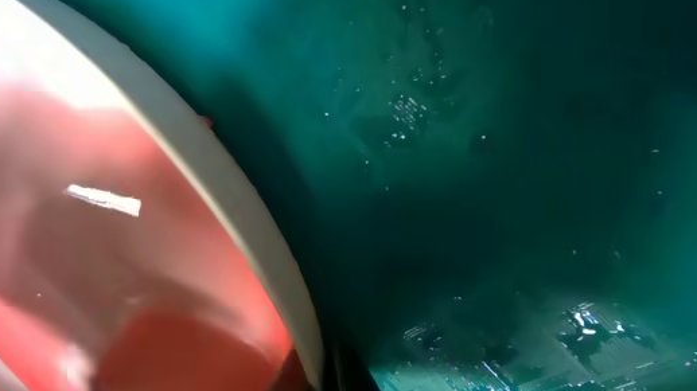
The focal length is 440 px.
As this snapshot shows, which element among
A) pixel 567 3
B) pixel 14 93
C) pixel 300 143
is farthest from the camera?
pixel 14 93

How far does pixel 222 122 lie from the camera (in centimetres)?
8.4

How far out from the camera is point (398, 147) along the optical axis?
0.07 m

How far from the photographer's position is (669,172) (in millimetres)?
63

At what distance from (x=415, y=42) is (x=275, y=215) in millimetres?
43

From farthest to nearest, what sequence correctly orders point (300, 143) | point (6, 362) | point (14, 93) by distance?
point (6, 362)
point (14, 93)
point (300, 143)

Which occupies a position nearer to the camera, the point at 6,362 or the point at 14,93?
the point at 14,93

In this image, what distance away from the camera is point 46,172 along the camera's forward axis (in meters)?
0.11

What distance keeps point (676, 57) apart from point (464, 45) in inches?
1.02

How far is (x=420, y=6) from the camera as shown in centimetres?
6.4

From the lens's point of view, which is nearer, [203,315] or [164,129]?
[164,129]

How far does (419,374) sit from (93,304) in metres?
0.09

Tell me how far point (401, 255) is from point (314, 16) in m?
0.04

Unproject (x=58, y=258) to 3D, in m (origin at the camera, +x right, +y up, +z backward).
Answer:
(-0.083, -0.018, -0.119)

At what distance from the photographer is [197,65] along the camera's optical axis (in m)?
0.08

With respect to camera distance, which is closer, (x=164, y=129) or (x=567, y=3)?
(x=567, y=3)

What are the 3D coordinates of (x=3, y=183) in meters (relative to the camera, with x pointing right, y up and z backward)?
(-0.097, 0.003, -0.116)

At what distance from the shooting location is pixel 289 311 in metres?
0.08

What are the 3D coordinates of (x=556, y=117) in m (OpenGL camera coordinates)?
(0.030, 0.011, -0.065)

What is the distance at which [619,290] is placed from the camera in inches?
2.85

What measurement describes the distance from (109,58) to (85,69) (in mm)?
11

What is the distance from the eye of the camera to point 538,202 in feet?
0.23
